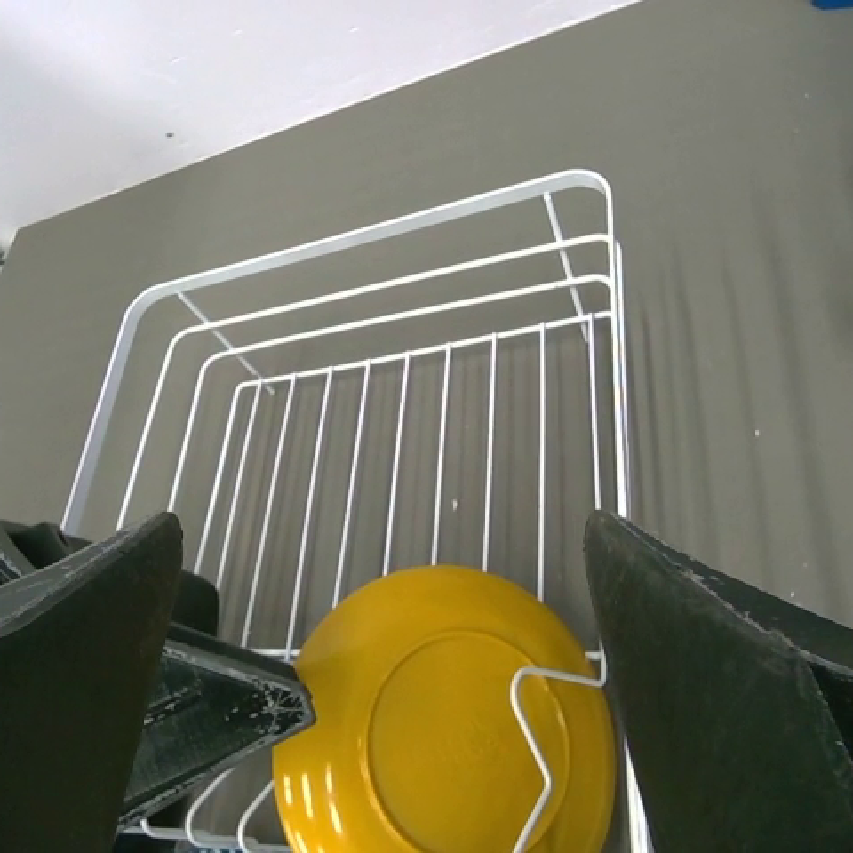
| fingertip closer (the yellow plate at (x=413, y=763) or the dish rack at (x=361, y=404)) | yellow plate |
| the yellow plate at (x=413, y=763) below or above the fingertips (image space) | below |
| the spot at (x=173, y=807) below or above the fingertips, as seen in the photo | below |
